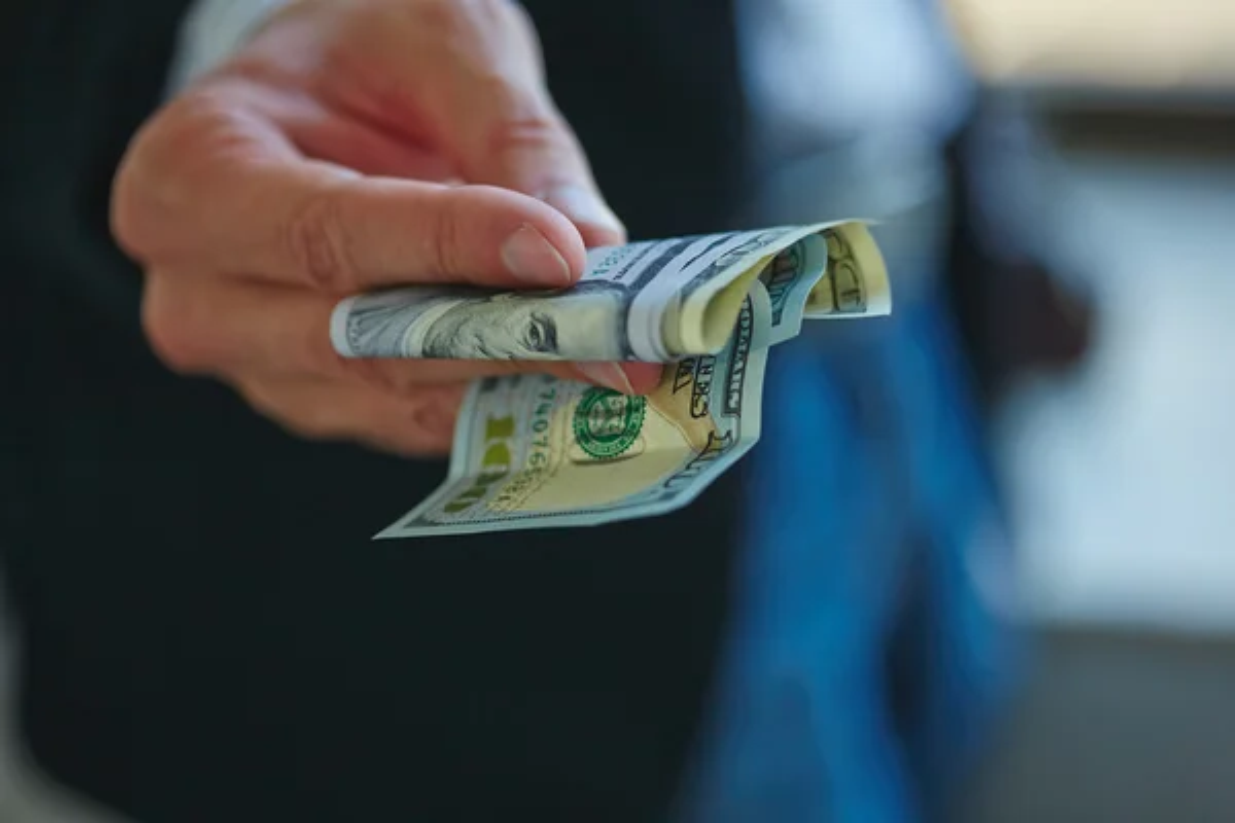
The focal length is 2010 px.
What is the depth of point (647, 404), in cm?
40.3
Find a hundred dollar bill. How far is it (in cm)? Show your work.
Position in the image: (632, 299)
Opposite edges: (332, 340), (884, 266)
Apparent size = √((884 - 332)² + (340 - 266)²) = 557 px
Actual size ≈ 10.5 cm
Distance from the camera = focal length · actual size / apparent size = 2010 · 10.5 / 557 = 37.9 cm
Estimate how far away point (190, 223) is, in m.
0.436
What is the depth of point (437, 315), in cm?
38.9
